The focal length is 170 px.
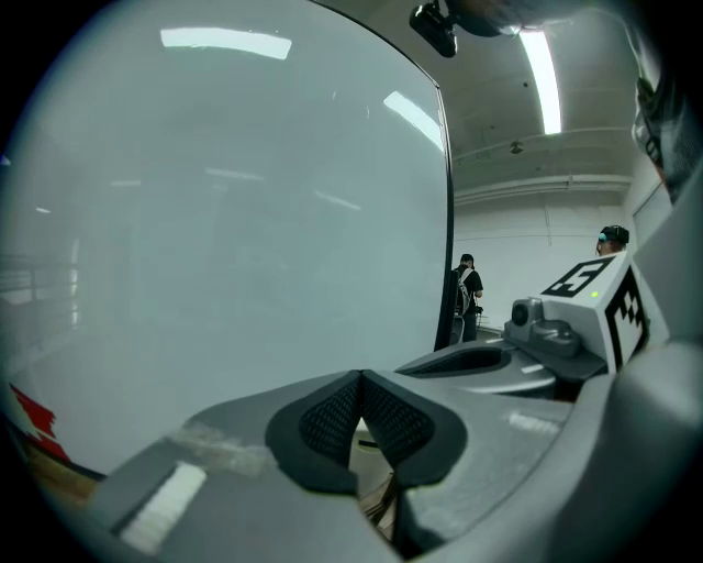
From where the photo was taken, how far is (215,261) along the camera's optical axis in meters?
0.110

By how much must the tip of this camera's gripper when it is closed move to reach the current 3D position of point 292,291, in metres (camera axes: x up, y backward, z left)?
(0.045, -0.038, 0.064)

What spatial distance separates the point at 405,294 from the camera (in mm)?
237

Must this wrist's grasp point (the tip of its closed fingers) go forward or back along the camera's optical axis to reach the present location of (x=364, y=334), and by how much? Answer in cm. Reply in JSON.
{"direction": "forward", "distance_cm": 8.8}

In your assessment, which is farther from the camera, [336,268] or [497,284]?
[497,284]

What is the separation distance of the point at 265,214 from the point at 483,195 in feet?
11.916

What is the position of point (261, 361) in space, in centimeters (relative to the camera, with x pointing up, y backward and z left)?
(-7.3, -13.3, 8.5)

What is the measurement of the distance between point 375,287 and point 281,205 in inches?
5.40

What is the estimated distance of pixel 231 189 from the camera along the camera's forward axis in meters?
0.110

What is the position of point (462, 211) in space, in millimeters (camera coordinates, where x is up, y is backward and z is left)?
(1387, -2746, -2129)

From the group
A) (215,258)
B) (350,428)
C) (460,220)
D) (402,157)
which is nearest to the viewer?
(350,428)

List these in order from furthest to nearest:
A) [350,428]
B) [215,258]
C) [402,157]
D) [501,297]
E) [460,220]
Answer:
[460,220] > [501,297] > [402,157] > [215,258] > [350,428]

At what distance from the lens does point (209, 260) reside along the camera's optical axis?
0.107 m

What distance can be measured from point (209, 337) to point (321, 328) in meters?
0.104

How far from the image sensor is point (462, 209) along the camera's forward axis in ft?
9.028

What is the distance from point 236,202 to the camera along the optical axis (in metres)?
0.114

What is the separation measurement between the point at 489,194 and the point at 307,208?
3.598 meters

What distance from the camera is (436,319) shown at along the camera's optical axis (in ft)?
0.945

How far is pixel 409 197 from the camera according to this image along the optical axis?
0.231 m

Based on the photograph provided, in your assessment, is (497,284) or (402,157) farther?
(497,284)

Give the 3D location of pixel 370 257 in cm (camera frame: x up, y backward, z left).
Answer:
(3.0, -19.6, -2.0)

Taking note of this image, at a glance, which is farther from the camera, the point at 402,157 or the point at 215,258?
the point at 402,157

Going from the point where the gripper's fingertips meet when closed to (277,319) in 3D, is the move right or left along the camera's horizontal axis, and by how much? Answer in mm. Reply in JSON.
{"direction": "left", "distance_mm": 77}

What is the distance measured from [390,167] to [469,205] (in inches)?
139.22

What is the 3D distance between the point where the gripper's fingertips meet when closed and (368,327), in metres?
0.092

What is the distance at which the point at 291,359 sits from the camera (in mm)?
149

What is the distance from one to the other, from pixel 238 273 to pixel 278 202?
0.071 meters
